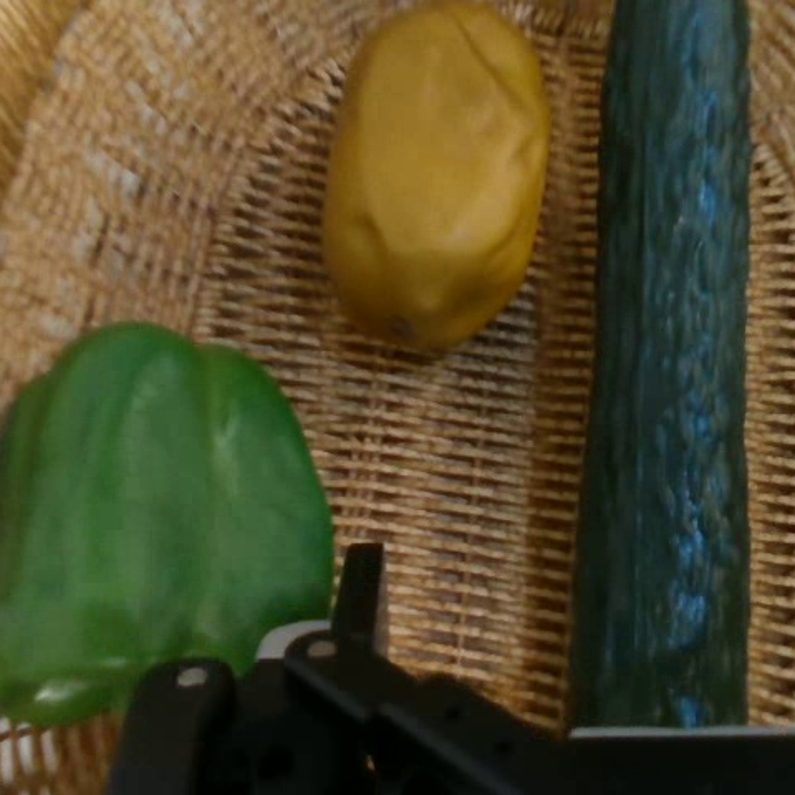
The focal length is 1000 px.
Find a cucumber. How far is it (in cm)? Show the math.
Position in the image: (671, 365)
Endpoints: (595, 360), (744, 365)
Apparent size = sqrt((744 - 595)**2 + (365 - 360)**2) = 149 px
Actual size ~ 3.4 cm
Distance = focal length * actual size / apparent size = 1000 * 3.4 / 149 = 22.8 cm
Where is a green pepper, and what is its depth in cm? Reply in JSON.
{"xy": [153, 512], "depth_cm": 19.0}
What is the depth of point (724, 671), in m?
0.21
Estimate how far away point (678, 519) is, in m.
0.22
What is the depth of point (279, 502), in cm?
20.4
